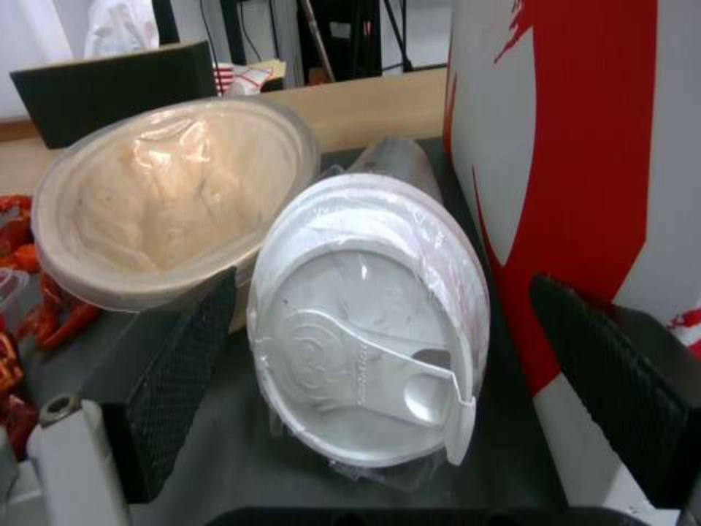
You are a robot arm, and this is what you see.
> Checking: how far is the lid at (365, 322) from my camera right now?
About 10.9cm
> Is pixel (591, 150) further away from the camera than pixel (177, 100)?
No
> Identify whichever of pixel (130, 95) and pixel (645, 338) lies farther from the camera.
Pixel (130, 95)
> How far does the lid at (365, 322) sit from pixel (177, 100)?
About 49.5cm
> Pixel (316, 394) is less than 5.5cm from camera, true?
No
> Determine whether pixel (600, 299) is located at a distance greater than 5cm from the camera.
Yes
